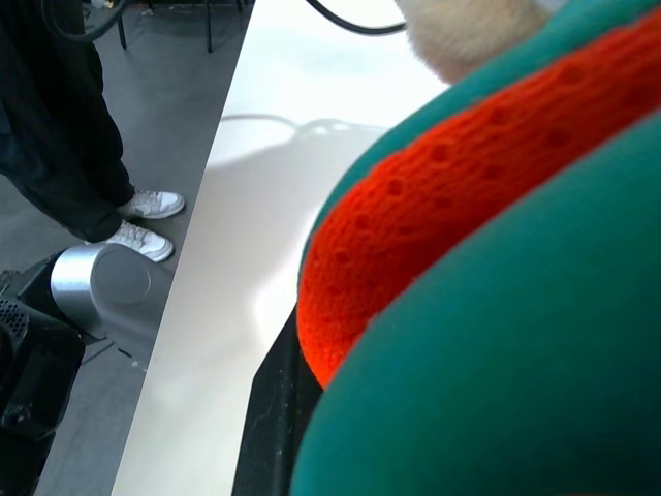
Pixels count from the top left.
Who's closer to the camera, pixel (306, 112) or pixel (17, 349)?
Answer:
Pixel (17, 349) is closest.
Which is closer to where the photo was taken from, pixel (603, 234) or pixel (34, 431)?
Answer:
Pixel (603, 234) is in front.
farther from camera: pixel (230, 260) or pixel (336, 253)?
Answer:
Probably pixel (230, 260).
